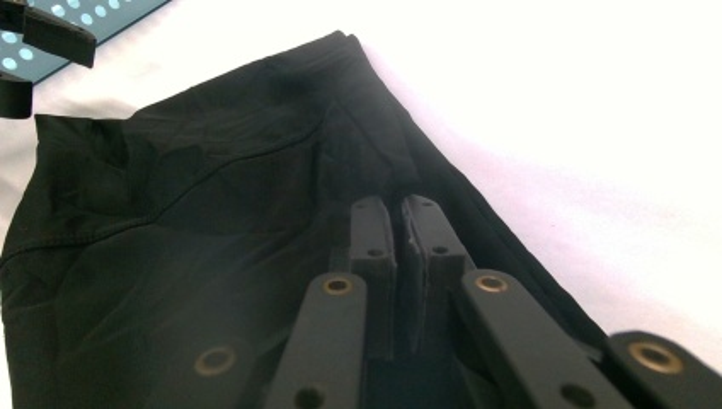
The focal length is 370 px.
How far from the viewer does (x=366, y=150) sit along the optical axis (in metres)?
0.18

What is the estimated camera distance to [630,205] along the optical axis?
0.14m

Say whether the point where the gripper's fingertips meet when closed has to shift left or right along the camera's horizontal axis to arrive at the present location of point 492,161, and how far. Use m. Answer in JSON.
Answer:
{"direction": "right", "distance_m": 0.053}

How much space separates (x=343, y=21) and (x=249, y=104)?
116 mm

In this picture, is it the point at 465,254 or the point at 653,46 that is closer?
the point at 465,254

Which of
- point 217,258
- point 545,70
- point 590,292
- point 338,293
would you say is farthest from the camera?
point 545,70

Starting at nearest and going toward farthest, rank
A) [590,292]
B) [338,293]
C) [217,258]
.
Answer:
[338,293] < [590,292] < [217,258]

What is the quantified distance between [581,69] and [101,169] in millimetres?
271

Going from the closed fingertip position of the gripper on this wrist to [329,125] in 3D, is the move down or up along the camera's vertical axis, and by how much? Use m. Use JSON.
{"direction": "up", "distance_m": 0.047}

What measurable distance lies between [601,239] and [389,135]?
0.322 feet

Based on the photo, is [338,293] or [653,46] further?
[653,46]

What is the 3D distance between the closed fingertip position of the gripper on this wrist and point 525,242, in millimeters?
63

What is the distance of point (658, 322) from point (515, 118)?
10.7cm

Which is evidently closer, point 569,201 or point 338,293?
point 338,293

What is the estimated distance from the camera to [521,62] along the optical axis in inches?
8.27

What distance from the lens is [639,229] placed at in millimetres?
139

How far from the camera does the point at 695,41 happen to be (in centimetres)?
19.1

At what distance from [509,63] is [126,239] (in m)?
0.22

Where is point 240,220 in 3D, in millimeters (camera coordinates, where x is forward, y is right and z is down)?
(172, -56, 8)

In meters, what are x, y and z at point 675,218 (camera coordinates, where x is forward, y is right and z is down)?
(0.139, 0.119, 0.006)

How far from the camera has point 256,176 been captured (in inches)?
7.18

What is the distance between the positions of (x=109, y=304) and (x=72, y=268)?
0.111 feet

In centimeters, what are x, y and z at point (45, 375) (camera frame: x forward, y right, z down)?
(13.3, -11.4, 6.2)

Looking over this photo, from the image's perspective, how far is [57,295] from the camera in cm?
16.5

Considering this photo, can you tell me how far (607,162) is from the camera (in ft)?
0.52

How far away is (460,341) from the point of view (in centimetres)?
7.2

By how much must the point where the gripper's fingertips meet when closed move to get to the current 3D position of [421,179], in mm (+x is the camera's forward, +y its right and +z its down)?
(52, 18, -17)
